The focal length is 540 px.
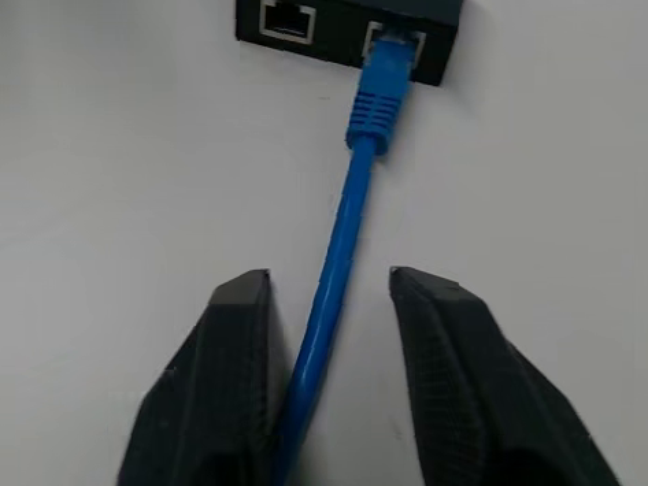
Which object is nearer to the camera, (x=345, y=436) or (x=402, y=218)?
(x=345, y=436)

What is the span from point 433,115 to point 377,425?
0.077 meters

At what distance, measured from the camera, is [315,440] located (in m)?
0.089

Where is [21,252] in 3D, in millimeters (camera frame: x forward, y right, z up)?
(102, -59, -2)

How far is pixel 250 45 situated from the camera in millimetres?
139

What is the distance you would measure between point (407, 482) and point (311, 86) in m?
0.091

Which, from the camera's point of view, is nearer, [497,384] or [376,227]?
[497,384]

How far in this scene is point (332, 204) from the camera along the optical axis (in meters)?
0.115

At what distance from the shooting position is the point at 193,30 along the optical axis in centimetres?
14.0

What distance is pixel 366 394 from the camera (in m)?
0.094

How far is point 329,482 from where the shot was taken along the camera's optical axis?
0.283 ft

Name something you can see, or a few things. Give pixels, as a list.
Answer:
- blue Ethernet cable (355, 203)

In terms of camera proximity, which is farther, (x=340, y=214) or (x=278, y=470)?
(x=340, y=214)

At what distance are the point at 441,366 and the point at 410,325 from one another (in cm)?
1.6

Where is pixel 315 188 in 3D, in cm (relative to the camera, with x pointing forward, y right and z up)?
(11.7, -0.2, 1.2)

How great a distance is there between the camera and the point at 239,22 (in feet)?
0.445

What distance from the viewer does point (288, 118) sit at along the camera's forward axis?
0.416 ft

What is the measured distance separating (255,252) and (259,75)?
0.052 metres
